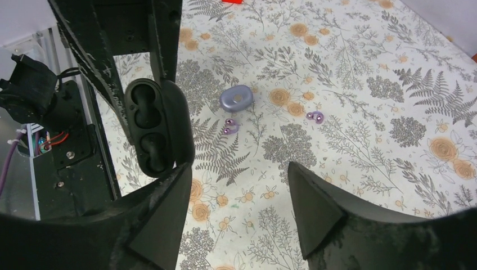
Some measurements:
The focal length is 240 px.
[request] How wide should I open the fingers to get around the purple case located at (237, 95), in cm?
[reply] 6.3cm
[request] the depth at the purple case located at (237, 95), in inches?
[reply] 17.6in
